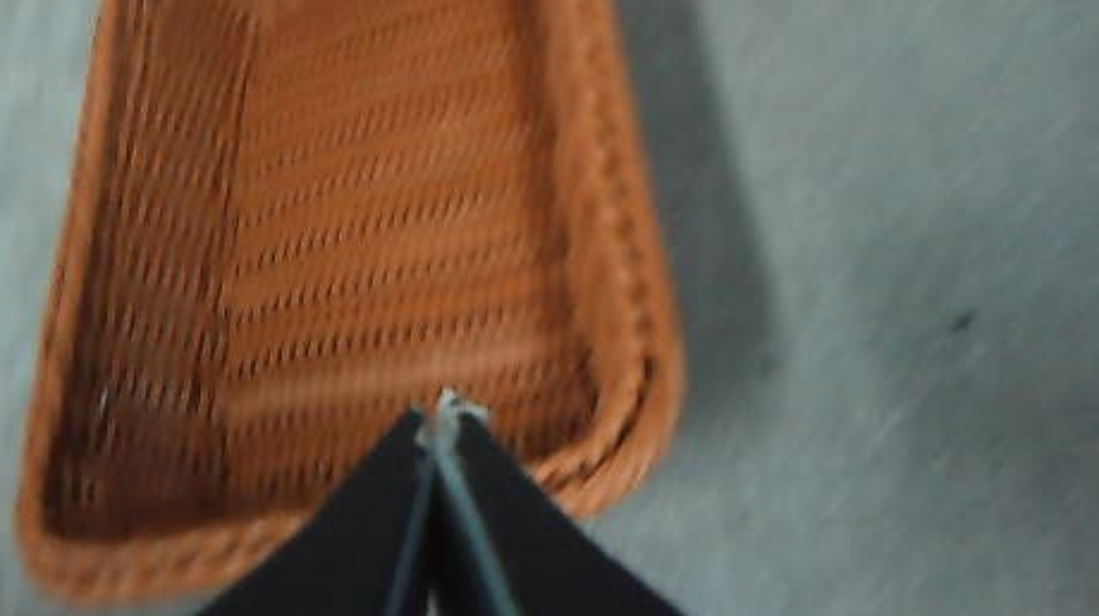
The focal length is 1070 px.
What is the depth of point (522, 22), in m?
0.40
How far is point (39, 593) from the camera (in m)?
0.36
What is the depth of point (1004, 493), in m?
0.27
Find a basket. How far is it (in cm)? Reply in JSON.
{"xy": [359, 192], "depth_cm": 38.4}
